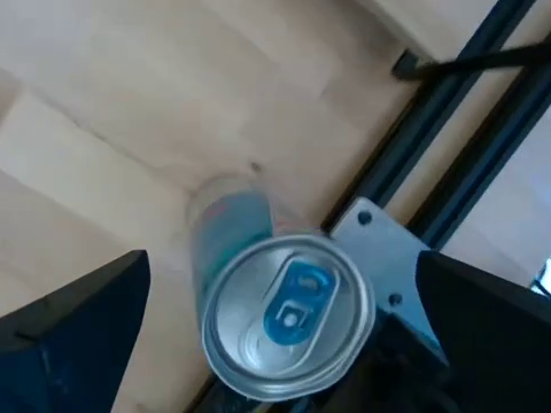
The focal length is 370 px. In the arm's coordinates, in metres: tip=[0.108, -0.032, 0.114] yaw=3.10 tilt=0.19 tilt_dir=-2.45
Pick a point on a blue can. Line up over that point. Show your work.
Blue can: at (279, 301)
Where the gripper would land: (278, 248)
Offset right in the picture ≈ 0.001 m
Offset up in the picture ≈ -0.020 m
Picture right, in the arm's axes = (cos(yaw), sin(yaw)) = (cos(3.10), sin(3.10)) = (-0.999, 0.042)
Picture up, in the arm's axes = (-sin(yaw), cos(yaw)) = (-0.042, -0.999)
Move = offset right × picture right + offset up × picture up = 0.001 × (-0.999, 0.042) + (-0.020) × (-0.042, -0.999) = (0.000, 0.020) m
New position = tip + move = (0.108, -0.032) + (0.000, 0.020) = (0.108, -0.012) m
Distance to move = √(0.000² + 0.020²) = 0.02000 m
Lined up before moving (within 0.02 m)? 0.02000 ≥ 0.02, so no
